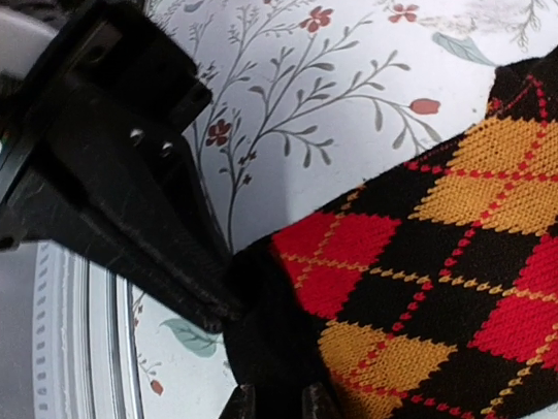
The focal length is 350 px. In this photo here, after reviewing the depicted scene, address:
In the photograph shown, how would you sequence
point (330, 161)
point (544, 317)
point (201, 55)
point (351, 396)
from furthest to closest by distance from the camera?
point (201, 55), point (330, 161), point (351, 396), point (544, 317)

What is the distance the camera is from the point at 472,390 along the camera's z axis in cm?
6.8

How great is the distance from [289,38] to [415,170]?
0.112m

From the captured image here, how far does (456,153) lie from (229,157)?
0.329 feet

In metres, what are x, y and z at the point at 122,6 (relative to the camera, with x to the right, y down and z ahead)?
(-0.048, -0.063, 0.089)

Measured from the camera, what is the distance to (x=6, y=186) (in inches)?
3.44

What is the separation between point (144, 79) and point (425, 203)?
103mm

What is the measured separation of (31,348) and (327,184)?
0.802 ft

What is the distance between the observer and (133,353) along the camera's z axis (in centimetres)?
14.7

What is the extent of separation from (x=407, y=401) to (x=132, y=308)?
5.21 inches

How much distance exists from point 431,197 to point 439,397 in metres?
0.051

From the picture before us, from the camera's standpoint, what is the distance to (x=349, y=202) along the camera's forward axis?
99mm

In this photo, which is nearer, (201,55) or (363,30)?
(363,30)

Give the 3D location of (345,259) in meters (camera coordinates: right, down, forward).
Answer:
(0.018, 0.014, 0.096)

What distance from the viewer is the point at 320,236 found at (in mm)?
103

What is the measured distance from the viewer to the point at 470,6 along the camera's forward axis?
0.384 feet

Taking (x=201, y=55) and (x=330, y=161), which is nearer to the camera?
(x=330, y=161)

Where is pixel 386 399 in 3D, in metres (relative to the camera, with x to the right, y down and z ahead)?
(0.028, 0.049, 0.078)

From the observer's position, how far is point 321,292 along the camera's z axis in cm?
9.8

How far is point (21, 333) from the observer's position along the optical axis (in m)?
0.220

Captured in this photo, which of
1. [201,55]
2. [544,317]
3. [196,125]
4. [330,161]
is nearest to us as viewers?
[544,317]

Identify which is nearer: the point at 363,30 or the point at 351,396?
the point at 351,396

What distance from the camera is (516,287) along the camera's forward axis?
2.69 inches
